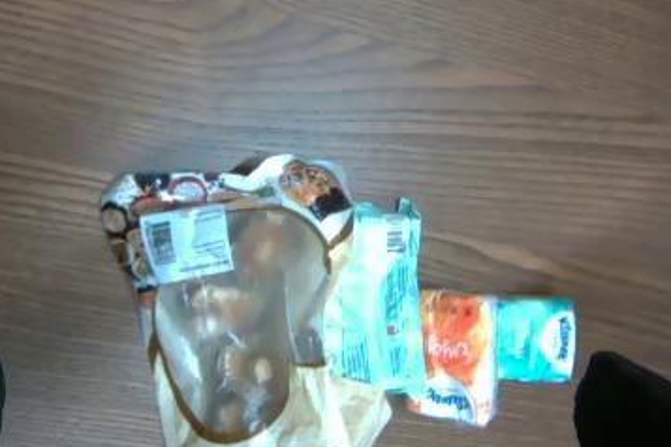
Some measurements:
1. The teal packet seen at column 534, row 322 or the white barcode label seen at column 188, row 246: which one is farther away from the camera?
the teal packet
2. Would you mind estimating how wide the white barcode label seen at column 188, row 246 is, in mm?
approx. 48 mm
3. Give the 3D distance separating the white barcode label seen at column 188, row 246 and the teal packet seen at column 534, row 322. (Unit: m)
approx. 0.233 m
